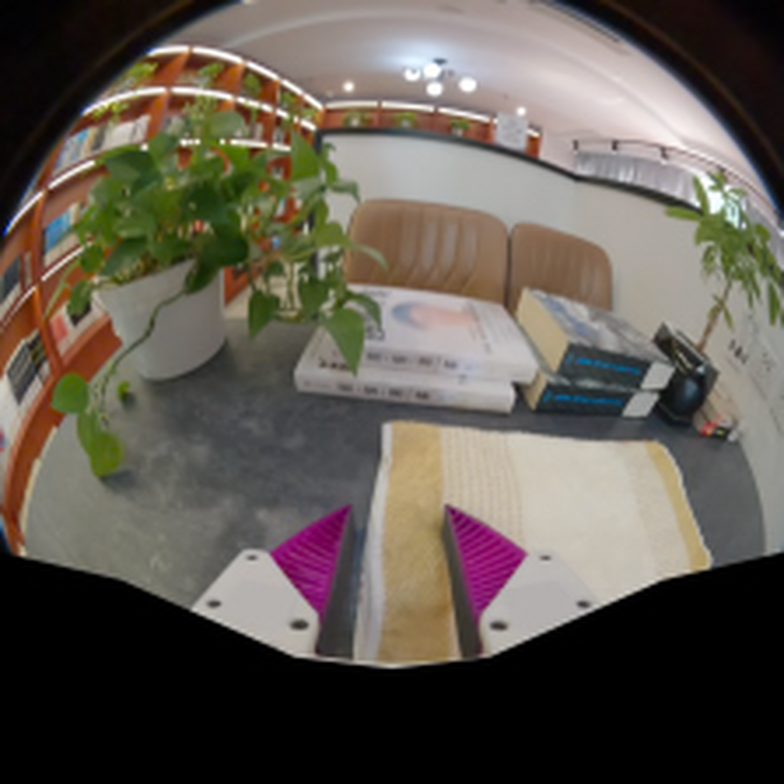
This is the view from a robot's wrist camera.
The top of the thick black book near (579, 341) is 85 millimeters above the table.
